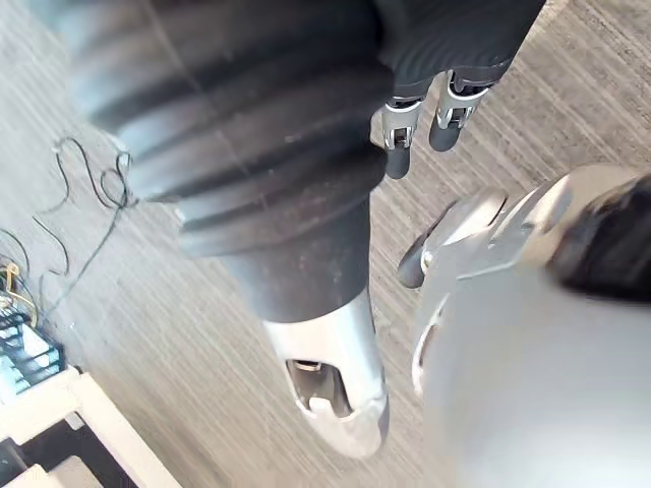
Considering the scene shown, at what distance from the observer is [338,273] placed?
0.061 meters

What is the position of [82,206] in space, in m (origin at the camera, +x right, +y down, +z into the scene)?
(-0.820, -0.172, 1.072)

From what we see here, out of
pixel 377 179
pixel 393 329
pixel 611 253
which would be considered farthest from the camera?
pixel 393 329

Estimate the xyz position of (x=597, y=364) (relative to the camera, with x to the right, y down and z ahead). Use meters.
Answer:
(0.054, 0.021, 0.058)

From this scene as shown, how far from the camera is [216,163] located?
48mm

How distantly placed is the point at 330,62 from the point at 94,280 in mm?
1385

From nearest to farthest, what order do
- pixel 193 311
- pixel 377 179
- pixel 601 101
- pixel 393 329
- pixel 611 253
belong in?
pixel 377 179 → pixel 611 253 → pixel 601 101 → pixel 393 329 → pixel 193 311

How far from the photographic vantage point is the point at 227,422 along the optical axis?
99.7 centimetres

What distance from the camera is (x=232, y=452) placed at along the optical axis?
1.021 metres

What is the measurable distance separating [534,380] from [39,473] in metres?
1.310

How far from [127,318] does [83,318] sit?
0.944 ft

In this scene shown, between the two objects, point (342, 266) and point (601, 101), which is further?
point (601, 101)

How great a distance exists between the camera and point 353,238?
61mm

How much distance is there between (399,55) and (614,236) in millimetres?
87

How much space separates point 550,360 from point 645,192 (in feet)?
0.221

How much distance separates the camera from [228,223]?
52mm

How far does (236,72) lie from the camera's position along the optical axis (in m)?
0.042

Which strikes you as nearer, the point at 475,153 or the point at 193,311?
the point at 475,153

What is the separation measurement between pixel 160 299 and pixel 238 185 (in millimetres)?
1087

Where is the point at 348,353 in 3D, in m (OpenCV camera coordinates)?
(0.007, 0.022, 0.068)

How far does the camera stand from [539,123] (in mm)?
491

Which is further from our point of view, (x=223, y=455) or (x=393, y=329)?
(x=223, y=455)

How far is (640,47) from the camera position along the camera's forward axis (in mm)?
420
